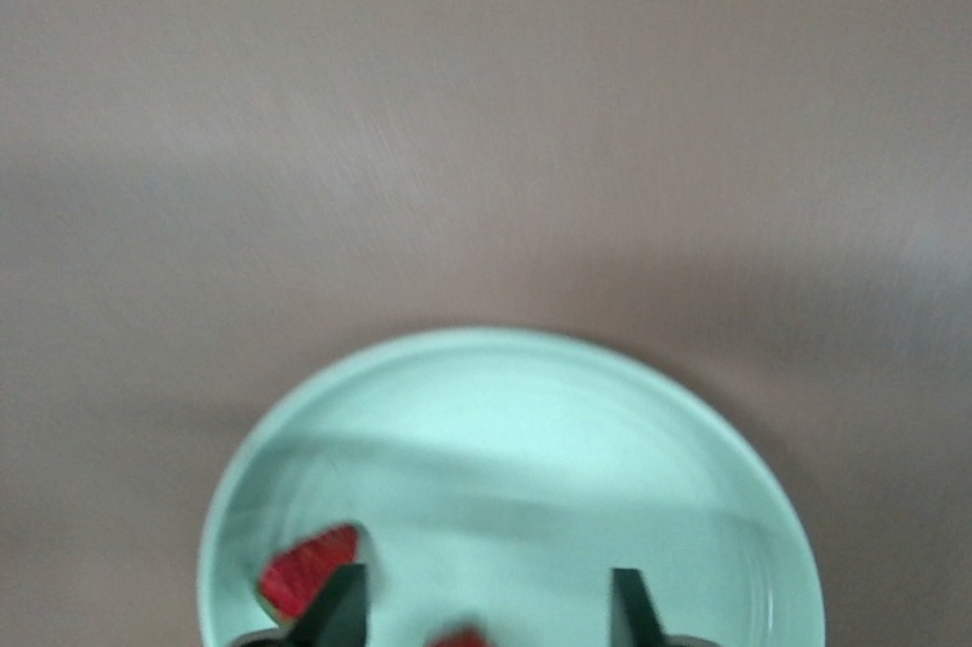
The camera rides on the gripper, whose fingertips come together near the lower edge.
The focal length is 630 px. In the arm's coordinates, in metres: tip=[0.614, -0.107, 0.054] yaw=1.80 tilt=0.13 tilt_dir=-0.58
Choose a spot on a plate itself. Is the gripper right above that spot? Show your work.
Plate itself: at (512, 463)
Where the gripper would land: (511, 533)
Error right in the image ≈ 0.002 m
Error up in the image ≈ 0.025 m
Image right, in the arm's axes = (cos(yaw), sin(yaw)) = (cos(1.80), sin(1.80)) = (-0.227, 0.974)
Image up, in the arm's axes = (-sin(yaw), cos(yaw)) = (-0.974, -0.227)
Move = error right × image right + error up × image up = 0.002 × (-0.227, 0.974) + 0.025 × (-0.974, -0.227) = (-0.025, -0.004) m
Target = tip + move = (0.614, -0.107) + (-0.025, -0.004) = (0.589, -0.111) m
Length of the move = √((-0.025)² + (-0.004)²) = 0.025 m
Lined up (within 0.02 m)? 0.025 ≥ 0.02, so no
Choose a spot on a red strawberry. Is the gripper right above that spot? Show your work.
Red strawberry: at (296, 576)
Where the gripper would land: (511, 533)
Error right in the image ≈ -0.067 m
Error up in the image ≈ -0.007 m
Image right, in the arm's axes = (cos(yaw), sin(yaw)) = (cos(1.80), sin(1.80)) = (-0.227, 0.974)
Image up, in the arm's axes = (-sin(yaw), cos(yaw)) = (-0.974, -0.227)
Move = error right × image right + error up × image up = -0.067 × (-0.227, 0.974) + (-0.007) × (-0.974, -0.227) = (0.022, -0.064) m
Target = tip + move = (0.614, -0.107) + (0.022, -0.064) = (0.636, -0.171) m
Length of the move = √(0.022² + (-0.064)²) = 0.068 m
Lined up (within 0.02 m)? 0.068 ≥ 0.02, so no
